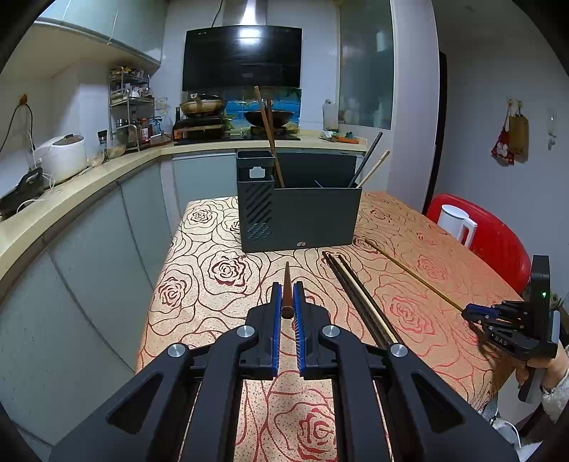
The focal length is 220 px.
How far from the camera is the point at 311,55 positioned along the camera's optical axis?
1285 millimetres

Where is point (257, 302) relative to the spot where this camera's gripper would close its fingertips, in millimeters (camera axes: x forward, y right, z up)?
(150, -35, -54)

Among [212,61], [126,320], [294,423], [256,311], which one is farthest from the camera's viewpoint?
[212,61]

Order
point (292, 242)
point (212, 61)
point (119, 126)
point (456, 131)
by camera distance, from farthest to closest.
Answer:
point (456, 131)
point (212, 61)
point (119, 126)
point (292, 242)

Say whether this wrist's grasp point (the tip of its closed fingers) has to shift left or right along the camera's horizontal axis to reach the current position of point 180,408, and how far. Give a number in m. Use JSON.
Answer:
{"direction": "left", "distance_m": 0.033}

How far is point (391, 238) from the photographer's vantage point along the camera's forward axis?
441 millimetres

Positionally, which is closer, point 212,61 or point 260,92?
point 212,61

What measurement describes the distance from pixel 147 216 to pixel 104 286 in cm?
47.9

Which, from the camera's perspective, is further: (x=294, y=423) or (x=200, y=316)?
(x=200, y=316)

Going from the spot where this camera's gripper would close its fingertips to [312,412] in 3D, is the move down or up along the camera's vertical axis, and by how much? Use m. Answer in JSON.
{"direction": "down", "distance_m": 0.129}

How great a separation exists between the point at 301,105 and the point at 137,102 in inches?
48.24

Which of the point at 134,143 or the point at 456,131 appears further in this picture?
the point at 456,131

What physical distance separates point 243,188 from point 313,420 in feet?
1.023

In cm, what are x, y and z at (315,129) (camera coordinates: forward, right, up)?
(162.5, 25.8, 86.4)

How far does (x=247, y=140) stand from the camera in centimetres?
112.7

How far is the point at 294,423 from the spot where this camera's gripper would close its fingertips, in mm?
135

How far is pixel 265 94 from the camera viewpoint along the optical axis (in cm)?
141.9

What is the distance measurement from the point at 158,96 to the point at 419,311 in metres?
1.942

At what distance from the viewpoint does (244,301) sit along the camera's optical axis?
282 mm

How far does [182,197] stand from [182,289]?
1033 mm

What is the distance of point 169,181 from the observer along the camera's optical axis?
43.74 inches

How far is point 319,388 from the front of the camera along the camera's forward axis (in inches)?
6.95

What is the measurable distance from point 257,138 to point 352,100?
0.747 meters

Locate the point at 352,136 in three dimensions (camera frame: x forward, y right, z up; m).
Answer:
(1.235, 0.428, 0.627)

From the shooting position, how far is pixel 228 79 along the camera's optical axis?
121.8 centimetres

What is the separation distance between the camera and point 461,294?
280 mm

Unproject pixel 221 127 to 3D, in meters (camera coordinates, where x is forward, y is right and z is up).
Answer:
(1.138, -0.366, 0.640)
